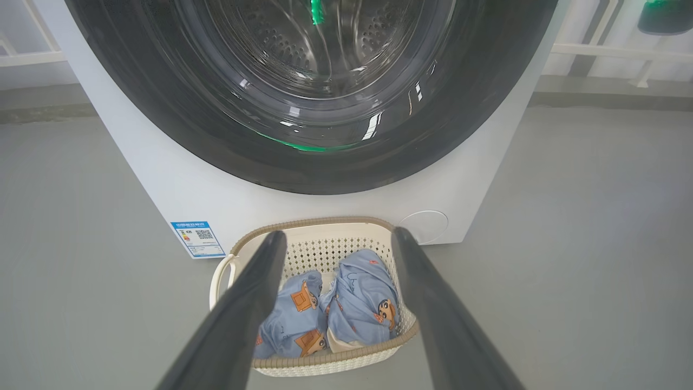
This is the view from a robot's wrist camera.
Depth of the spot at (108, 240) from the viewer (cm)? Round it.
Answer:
61
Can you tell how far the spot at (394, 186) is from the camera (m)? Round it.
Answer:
0.46
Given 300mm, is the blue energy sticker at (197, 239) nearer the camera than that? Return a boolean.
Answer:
false
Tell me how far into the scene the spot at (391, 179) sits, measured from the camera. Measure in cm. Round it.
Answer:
39
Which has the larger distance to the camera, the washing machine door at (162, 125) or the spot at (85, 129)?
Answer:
spot at (85, 129)
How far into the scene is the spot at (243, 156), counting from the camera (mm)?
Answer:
360
